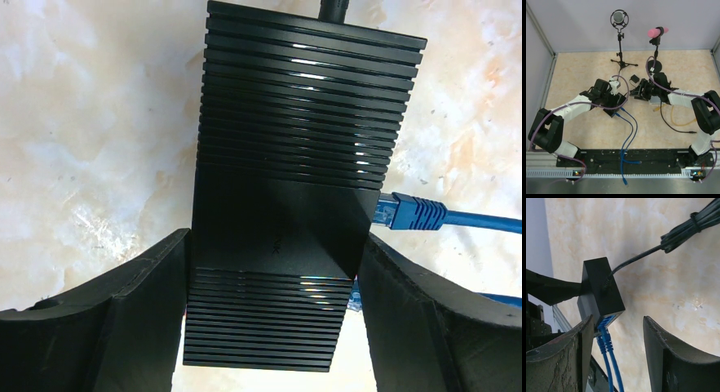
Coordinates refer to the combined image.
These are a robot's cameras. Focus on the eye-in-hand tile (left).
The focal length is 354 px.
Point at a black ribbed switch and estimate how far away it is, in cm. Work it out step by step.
Position in the image: (288, 163)
Endpoints: (195, 181), (374, 212)
Span in the image = √((374 − 195)² + (212 − 181)²) = 182 px
Physical span ≈ 6.3 cm
Depth = focal length × physical span / span in the image = 354 × 6.3 / 182 = 12.3 cm
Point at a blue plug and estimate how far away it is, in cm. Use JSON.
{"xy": [410, 212], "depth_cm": 13.7}
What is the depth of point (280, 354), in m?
0.149
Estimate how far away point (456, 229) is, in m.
0.220
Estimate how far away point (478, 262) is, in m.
0.229
